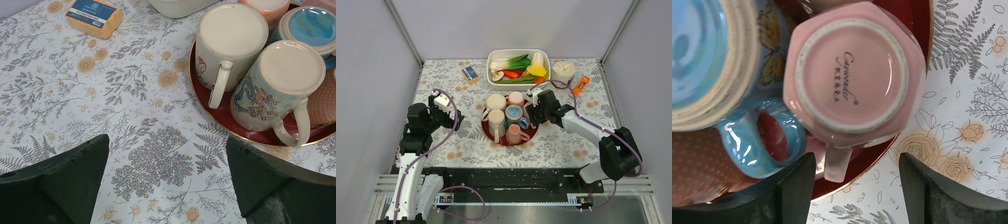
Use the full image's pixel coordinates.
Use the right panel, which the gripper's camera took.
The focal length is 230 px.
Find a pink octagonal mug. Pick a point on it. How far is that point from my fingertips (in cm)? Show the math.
Where the fingertips would meet: at (857, 157), depth: about 14.9 cm
Pink octagonal mug: at (854, 71), depth: about 9.7 cm
Ahead = object depth - fingertip depth = 9.7 - 14.9 = -5.2 cm
Right of the fingertips: about -0.1 cm
Down from the fingertips: about -4.3 cm
Distance = sqrt(ahead^2 + right^2 + down^2) = sqrt((-5.2)^2 + (-0.1)^2 + (-4.3)^2) = 6.7 cm
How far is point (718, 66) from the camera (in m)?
0.09
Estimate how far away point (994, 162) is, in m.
0.22
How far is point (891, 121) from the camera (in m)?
0.10
